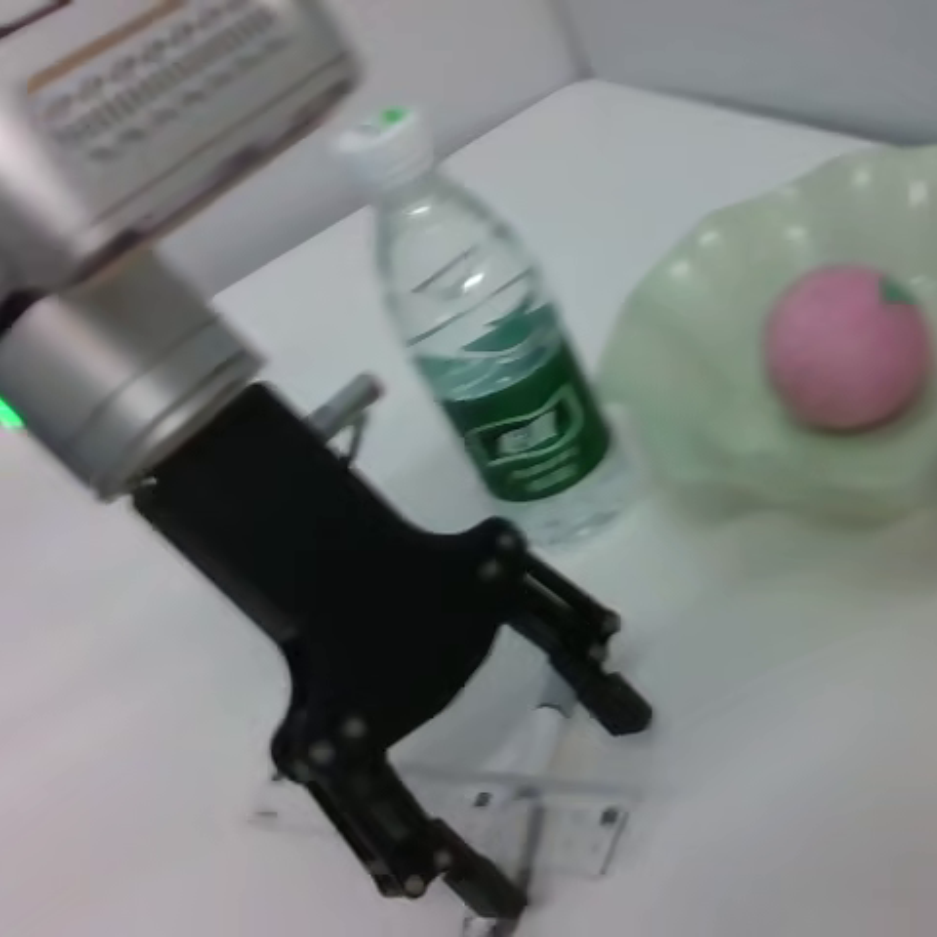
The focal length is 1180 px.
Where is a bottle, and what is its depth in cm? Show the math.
Location: (475, 313)
Edges: (373, 121), (591, 532)
Size in pixels = √((591 − 373)² + (532 − 121)²) = 465 px
True size ≈ 17.7 cm
Depth = focal length × true size / size in pixels = 1180 × 17.7 / 465 = 44.9 cm
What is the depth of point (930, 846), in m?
0.324
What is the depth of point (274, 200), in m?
0.842
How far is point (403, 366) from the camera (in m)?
0.649
